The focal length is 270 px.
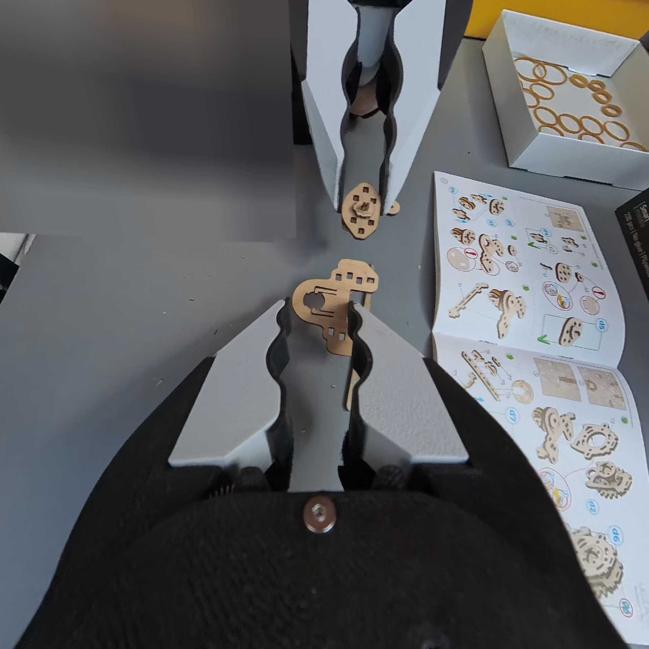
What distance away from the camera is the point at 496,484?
0.058 metres

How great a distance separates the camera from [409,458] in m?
0.063

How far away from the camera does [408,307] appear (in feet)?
0.641

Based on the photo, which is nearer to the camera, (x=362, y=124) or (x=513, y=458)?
(x=513, y=458)

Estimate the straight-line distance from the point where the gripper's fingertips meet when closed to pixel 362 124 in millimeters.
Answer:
200

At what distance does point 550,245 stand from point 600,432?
14.2 centimetres

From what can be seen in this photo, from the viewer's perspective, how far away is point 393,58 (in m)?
0.140

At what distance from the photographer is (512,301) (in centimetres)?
19.4

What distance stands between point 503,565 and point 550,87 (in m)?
0.467

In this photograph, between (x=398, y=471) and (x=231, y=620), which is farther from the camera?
(x=398, y=471)

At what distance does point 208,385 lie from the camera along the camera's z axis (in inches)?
3.26

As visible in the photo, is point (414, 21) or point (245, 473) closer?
point (245, 473)

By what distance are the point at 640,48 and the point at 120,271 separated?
57.3 centimetres

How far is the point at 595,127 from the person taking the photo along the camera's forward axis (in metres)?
0.295

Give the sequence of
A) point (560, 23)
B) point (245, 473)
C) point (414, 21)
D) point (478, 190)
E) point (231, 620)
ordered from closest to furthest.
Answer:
point (231, 620), point (245, 473), point (414, 21), point (478, 190), point (560, 23)

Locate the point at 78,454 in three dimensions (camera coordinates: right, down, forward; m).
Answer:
(-0.127, 0.067, 0.141)

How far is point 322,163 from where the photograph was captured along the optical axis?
150mm

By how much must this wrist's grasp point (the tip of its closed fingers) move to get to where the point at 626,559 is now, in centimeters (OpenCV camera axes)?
(17.6, 14.9, 0.4)

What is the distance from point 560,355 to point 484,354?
0.205 feet

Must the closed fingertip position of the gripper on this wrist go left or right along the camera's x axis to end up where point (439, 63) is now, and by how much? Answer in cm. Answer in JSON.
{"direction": "right", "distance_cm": 6.0}

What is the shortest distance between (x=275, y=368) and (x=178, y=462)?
0.043m

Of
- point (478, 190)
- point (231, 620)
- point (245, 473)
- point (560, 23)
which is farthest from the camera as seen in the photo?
point (560, 23)

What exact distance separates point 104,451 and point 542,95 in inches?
19.93

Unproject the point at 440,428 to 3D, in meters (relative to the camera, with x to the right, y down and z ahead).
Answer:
(0.030, 0.027, 0.070)

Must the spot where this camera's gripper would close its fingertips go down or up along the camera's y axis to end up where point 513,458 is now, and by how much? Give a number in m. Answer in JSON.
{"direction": "down", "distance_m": 0.044}

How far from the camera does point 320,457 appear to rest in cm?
15.6

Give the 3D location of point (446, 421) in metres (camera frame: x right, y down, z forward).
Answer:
(0.032, 0.025, 0.072)
